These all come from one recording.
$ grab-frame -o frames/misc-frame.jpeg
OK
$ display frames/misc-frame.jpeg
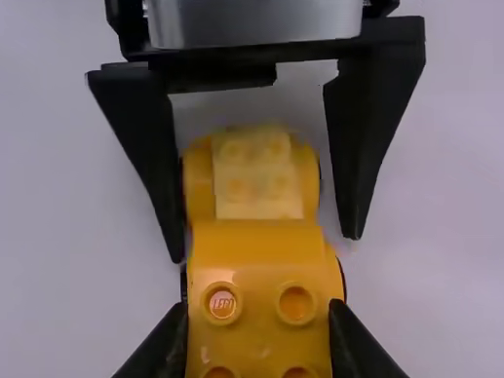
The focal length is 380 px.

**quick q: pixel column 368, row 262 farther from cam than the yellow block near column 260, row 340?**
Yes.

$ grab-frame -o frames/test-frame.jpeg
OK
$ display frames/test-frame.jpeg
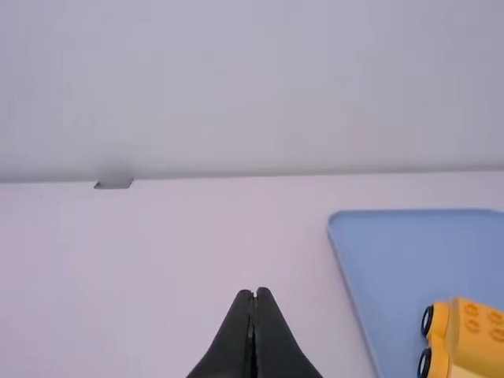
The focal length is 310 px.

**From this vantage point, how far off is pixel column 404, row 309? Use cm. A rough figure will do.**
32

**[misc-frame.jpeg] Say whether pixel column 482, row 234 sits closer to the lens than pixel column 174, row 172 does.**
No.

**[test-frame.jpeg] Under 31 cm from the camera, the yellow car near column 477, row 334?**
Yes.

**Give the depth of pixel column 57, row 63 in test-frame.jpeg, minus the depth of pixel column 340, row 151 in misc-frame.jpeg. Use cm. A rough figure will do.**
33

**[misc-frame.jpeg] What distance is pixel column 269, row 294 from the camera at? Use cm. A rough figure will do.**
8

